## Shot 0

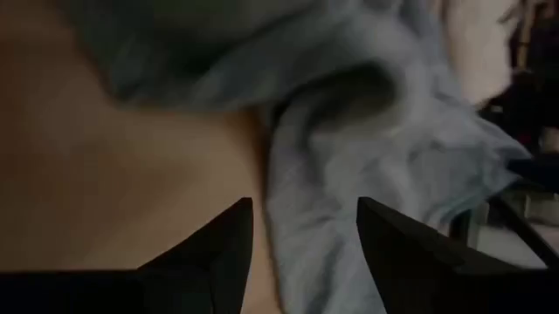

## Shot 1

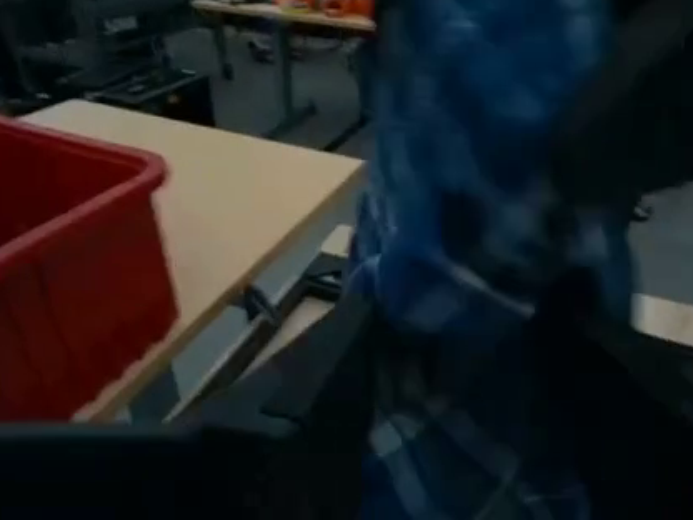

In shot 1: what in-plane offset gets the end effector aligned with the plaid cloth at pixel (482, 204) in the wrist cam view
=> 0.0 inches to the right and 1.1 inches up
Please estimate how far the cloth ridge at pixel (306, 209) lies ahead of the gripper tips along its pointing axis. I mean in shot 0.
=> roughly 2.5 inches
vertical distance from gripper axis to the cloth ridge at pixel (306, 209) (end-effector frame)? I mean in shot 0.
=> 1.5 inches down
